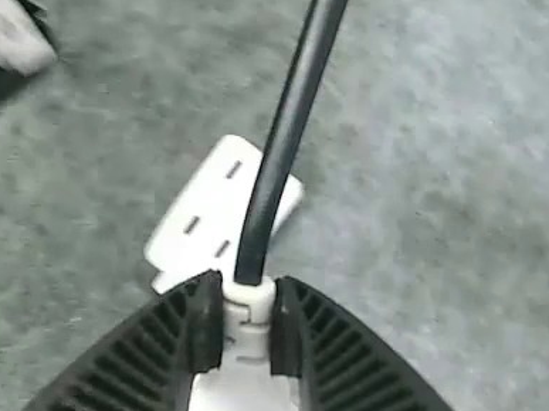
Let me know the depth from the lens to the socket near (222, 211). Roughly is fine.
About 8 in.

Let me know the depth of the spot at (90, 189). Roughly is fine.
About 9 in.

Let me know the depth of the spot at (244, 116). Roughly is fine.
About 9 in.

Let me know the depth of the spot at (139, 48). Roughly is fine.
About 9 in.

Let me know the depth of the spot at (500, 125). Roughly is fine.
About 8 in.

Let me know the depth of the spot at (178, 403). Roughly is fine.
About 4 in.

